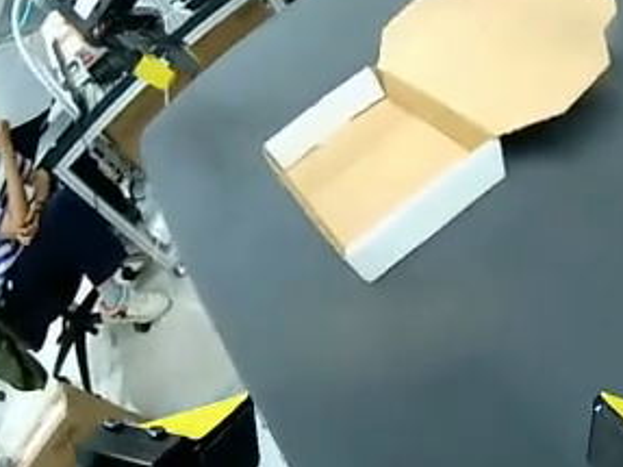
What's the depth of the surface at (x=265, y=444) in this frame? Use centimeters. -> 107.9
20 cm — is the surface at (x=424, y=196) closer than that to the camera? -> No.
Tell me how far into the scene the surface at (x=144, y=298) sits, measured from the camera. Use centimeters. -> 172.0
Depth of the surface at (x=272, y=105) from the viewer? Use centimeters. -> 60.3
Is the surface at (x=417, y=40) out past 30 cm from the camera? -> Yes.
